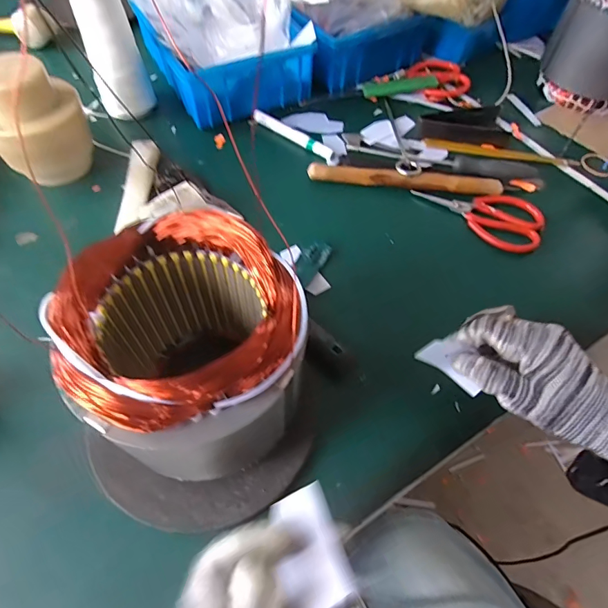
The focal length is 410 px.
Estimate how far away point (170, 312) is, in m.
0.233
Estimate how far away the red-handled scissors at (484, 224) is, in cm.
52.0
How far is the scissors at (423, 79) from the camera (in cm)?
67.3
